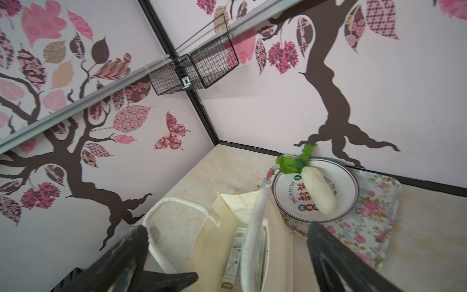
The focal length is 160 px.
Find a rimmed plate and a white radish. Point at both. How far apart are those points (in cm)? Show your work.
Rimmed plate: at (294, 201), depth ≈ 42.7 cm
White radish: at (317, 186), depth ≈ 38.6 cm
Difference in the image plane ≈ 6.0 cm
Depth difference = 42.7 - 38.6 = 4.1 cm
Total distance = √(difference in the image plane² + depth difference²) = √(6.0² + 4.1²) = 7.3 cm
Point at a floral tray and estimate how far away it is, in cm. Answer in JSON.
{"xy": [362, 229], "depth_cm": 32.6}
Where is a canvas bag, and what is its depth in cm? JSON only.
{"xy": [245, 207], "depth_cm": 35.2}
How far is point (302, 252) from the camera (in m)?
0.342
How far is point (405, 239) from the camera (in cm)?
29.2
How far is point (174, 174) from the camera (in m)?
0.803
